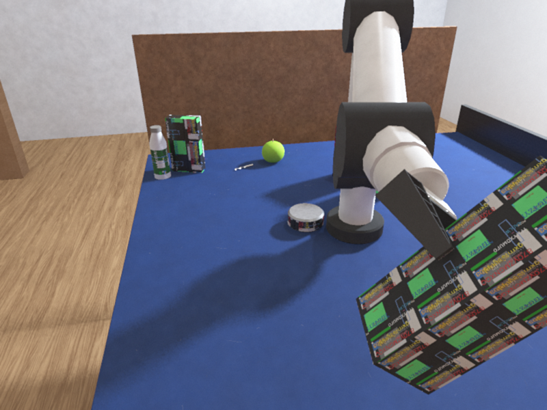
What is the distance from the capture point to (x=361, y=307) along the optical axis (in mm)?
381

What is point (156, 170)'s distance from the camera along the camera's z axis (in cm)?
117.5

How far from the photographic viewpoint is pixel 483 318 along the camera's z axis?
0.305m

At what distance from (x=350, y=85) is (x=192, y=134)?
1.828ft

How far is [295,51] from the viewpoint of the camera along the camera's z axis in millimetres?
1459

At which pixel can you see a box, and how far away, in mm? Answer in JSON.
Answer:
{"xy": [185, 143], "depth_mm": 1186}

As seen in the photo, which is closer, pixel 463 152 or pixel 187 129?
pixel 187 129

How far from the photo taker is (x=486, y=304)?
296mm

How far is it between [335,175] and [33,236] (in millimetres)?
2333

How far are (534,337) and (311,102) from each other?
3.733 ft

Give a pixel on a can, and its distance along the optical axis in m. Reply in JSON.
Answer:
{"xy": [305, 217], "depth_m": 0.912}

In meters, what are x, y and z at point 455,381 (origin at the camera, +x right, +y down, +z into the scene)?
(0.259, 0.252, 0.569)

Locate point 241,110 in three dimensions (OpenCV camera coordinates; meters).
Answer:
(-0.124, -0.360, 1.521)

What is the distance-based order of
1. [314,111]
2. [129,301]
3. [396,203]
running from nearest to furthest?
1. [396,203]
2. [129,301]
3. [314,111]

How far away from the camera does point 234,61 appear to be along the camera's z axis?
1435mm

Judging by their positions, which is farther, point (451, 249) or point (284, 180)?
point (284, 180)

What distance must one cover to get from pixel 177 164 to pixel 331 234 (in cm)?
56.9

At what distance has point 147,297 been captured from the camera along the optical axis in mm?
730

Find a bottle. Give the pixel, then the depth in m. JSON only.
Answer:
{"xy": [159, 154], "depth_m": 1.149}

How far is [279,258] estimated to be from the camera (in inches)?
32.78
